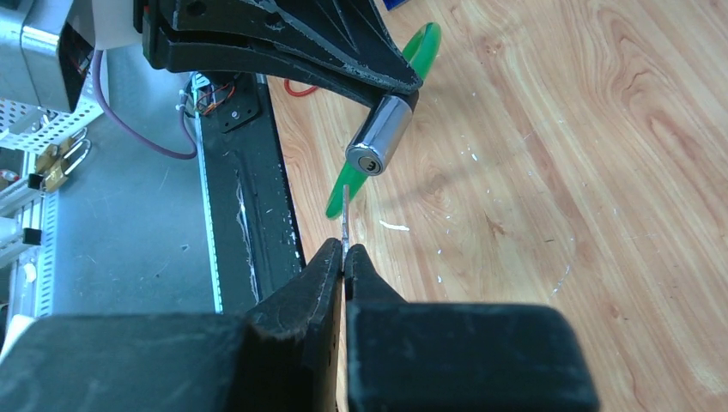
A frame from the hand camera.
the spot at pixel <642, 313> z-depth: 11.1 in.
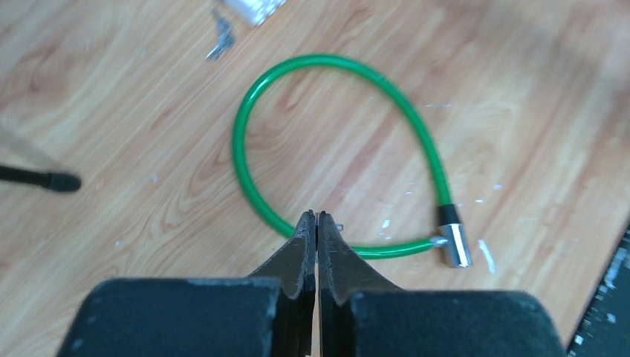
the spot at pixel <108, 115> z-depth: 11.7 in.
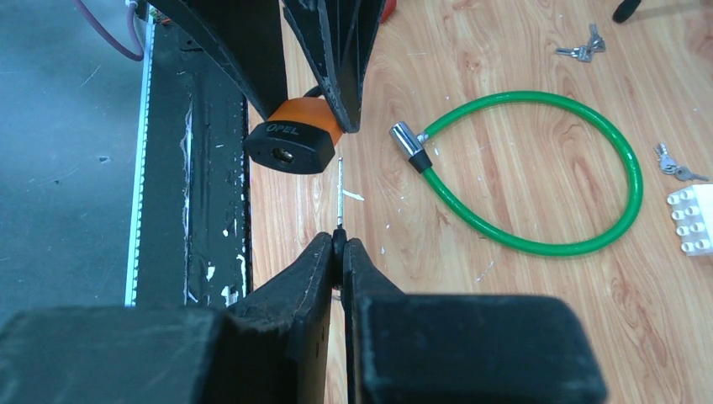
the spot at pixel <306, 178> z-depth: 15.9 in.
